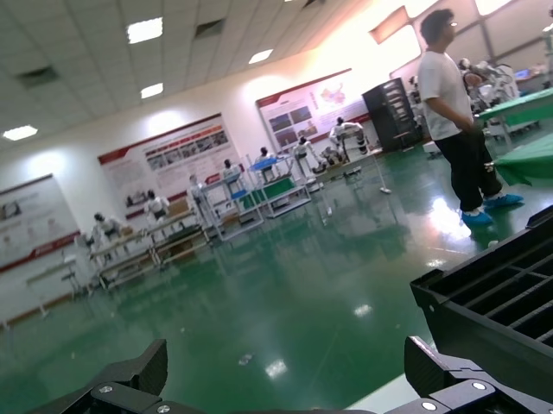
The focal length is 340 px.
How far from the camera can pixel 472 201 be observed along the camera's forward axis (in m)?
2.679

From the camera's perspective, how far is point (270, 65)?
7.572m

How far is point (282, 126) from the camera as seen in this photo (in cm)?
744.9

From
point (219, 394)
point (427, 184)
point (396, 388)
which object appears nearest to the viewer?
point (396, 388)

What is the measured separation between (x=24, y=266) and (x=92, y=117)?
9.957 ft

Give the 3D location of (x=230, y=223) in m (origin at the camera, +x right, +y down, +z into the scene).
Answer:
(-0.871, 0.368, 6.754)

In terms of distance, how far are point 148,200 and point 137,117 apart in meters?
1.731

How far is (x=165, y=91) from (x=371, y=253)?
18.066ft

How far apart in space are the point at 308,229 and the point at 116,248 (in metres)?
3.686

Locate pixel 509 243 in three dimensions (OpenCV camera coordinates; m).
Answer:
(0.411, 0.067, 0.587)

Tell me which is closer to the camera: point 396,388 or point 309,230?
point 396,388

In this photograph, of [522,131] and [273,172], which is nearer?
[522,131]

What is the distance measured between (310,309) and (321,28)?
6.115 m

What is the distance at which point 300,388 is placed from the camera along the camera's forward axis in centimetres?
180.2

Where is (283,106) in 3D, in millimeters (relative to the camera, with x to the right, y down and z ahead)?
(213, -2179, 7467)

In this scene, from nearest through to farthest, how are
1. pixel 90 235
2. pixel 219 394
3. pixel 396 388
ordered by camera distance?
pixel 396 388 → pixel 219 394 → pixel 90 235

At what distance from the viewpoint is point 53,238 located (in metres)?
6.262

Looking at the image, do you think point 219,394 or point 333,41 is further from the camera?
point 333,41

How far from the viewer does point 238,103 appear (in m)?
7.395

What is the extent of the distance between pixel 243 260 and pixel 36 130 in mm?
4636

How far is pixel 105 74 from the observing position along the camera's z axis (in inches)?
204.27

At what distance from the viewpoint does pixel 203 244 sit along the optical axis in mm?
6418

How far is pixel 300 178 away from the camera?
21.843 ft
